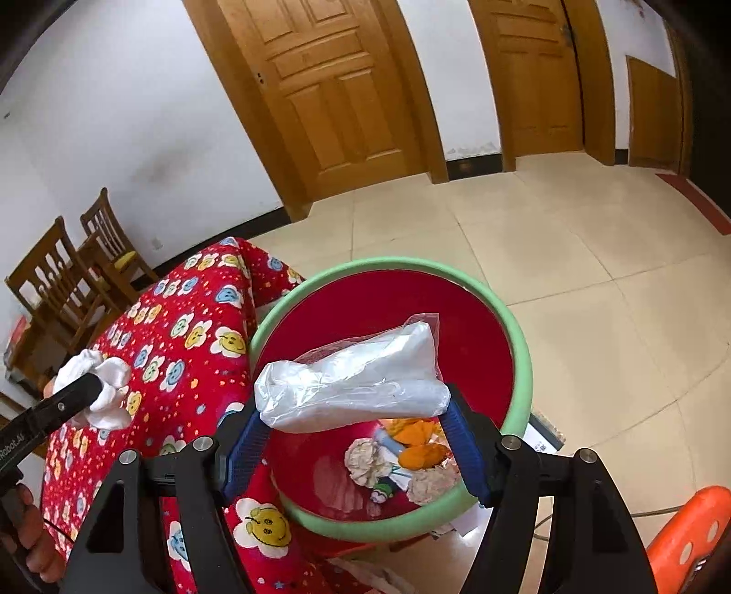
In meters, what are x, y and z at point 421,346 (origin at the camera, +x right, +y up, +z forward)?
(0.023, -0.012, 0.101)

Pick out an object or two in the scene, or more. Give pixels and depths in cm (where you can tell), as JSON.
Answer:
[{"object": "orange plastic stool", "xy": [690, 539]}, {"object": "crumpled clear plastic bag", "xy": [357, 379]}, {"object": "round bin", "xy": [521, 347], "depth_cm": 15.9}]

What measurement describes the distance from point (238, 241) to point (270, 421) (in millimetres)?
397

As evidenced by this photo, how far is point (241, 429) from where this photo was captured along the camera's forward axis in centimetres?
7.9

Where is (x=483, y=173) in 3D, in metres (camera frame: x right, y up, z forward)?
(0.723, 0.812, 1.393)

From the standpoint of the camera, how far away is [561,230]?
36.77 inches

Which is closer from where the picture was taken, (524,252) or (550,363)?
(550,363)

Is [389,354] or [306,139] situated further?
[306,139]

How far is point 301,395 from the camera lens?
0.302ft

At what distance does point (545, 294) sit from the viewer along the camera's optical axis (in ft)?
2.556

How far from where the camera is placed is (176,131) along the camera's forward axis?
1134 millimetres

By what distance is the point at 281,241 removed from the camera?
5.085 feet

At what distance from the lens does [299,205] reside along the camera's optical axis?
165.7cm

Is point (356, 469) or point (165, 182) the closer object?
point (356, 469)

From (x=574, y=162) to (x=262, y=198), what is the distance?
81.00 inches

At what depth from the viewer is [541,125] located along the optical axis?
1.269 meters

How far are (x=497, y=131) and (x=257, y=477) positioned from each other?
1.734 m

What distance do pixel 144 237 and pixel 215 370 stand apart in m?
2.201
